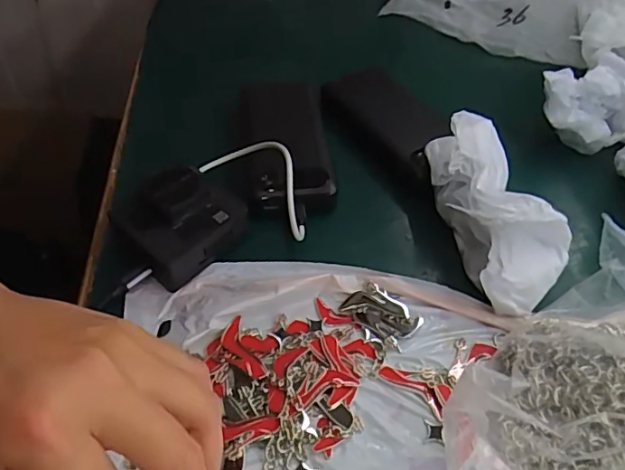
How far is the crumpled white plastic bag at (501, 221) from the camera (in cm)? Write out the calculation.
Edges: (430, 141), (548, 292)
Real span ≈ 13.8 cm
Span in pixels = √((548 − 430)² + (292 − 141)²) = 192 px
Focal length ≈ 530 px
Depth = focal length × real span / span in pixels = 530 × 13.8 / 192 = 38.1 cm
